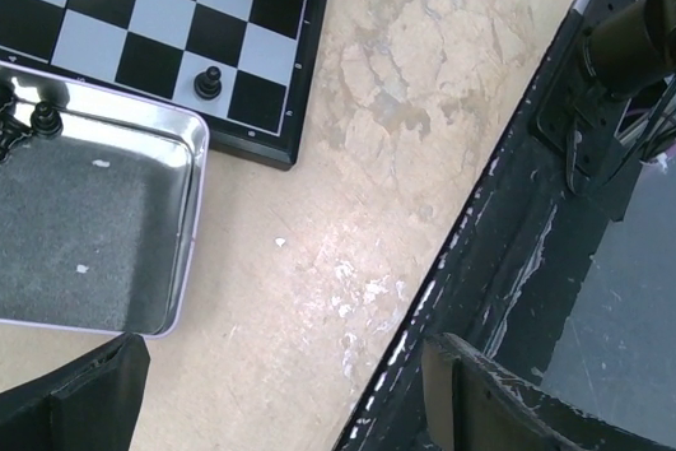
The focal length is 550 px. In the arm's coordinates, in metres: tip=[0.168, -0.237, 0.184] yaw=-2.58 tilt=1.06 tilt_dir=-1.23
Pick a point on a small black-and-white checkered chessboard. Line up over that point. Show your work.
Small black-and-white checkered chessboard: pixel (119, 15)
Spot straight below the gripper: (192, 351)
Error right in the image ≈ -0.053 m
Error up in the image ≈ 0.180 m
Image right, in the arm's axes = (cos(yaw), sin(yaw)) = (cos(-2.58), sin(-2.58)) = (-0.846, -0.533)
Image up, in the arm's axes = (-sin(yaw), cos(yaw)) = (0.533, -0.846)
Move = error right × image right + error up × image up = -0.053 × (-0.846, -0.533) + 0.180 × (0.533, -0.846) = (0.141, -0.124) m
New position = tip + move = (0.168, -0.237) + (0.141, -0.124) = (0.309, -0.361) m
Distance to move = √(0.141² + (-0.124)²) = 0.188 m
Lined up to begin with (within 0.02 m)? 0.188 ≥ 0.02, so no
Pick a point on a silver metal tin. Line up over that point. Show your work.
Silver metal tin: pixel (47, 238)
Spot straight below the gripper: (192, 351)
Error right in the image ≈ -0.079 m
Error up in the image ≈ 0.057 m
Image right, in the arm's axes = (cos(yaw), sin(yaw)) = (cos(-2.58), sin(-2.58)) = (-0.846, -0.533)
Image up, in the arm's axes = (-sin(yaw), cos(yaw)) = (0.533, -0.846)
Move = error right × image right + error up × image up = -0.079 × (-0.846, -0.533) + 0.057 × (0.533, -0.846) = (0.097, -0.006) m
New position = tip + move = (0.168, -0.237) + (0.097, -0.006) = (0.265, -0.243) m
Distance to move = √(0.097² + (-0.006)²) = 0.097 m
Lined up to begin with (within 0.02 m)? 0.097 ≥ 0.02, so no
